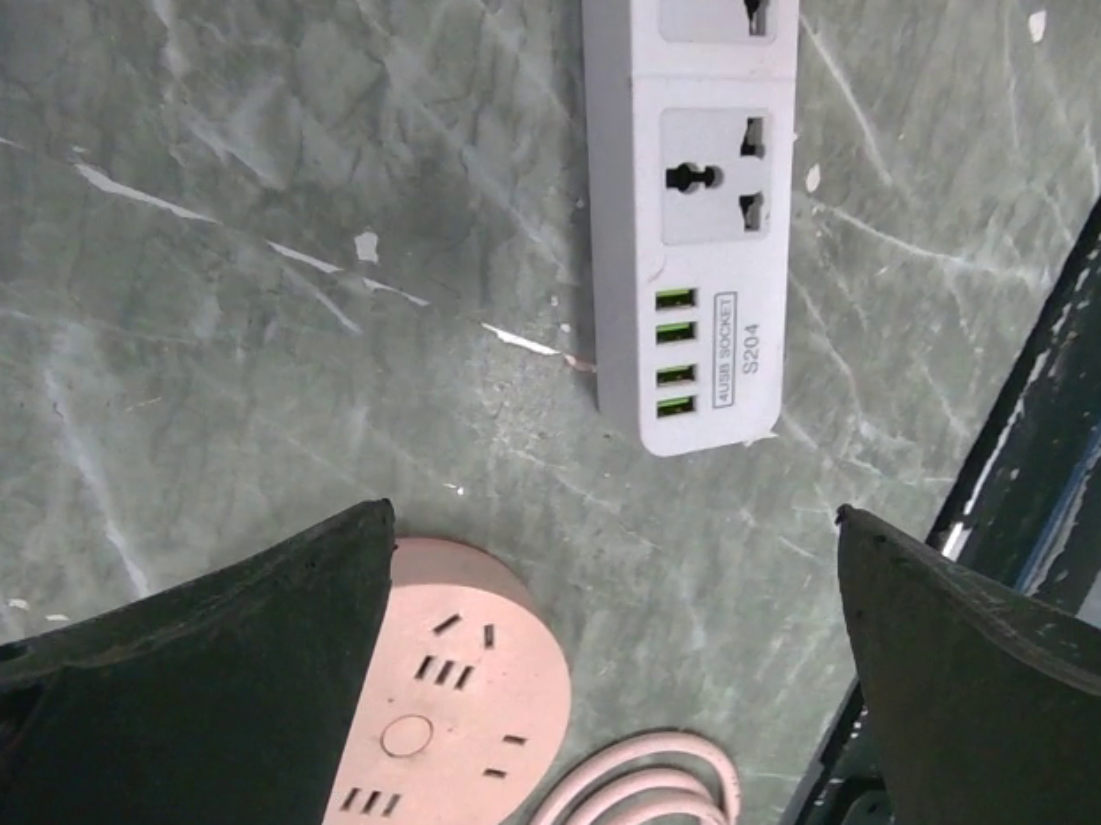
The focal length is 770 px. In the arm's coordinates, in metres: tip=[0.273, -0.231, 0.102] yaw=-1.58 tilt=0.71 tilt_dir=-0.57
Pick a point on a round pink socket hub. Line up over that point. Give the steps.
Round pink socket hub: pixel (446, 707)
Going straight down, the gripper lands at: (498, 402)
Offset right in the picture ≈ -0.027 m
Offset up in the picture ≈ -0.083 m
Picture right, in the arm's axes = (cos(yaw), sin(yaw)) = (cos(-1.58), sin(-1.58)) = (-0.009, -1.000)
Picture up, in the arm's axes = (-sin(yaw), cos(yaw)) = (1.000, -0.009)
Move = offset right · picture right + offset up · picture up = -0.027 · (-0.009, -1.000) + (-0.083) · (1.000, -0.009) = (-0.083, 0.028) m
Goal = tip + move = (0.273, -0.231) + (-0.083, 0.028) = (0.190, -0.203) m
Length of the move = √((-0.083)² + 0.028²) = 0.088 m
Lined up before moving (within 0.02 m)? 0.088 ≥ 0.02, so no
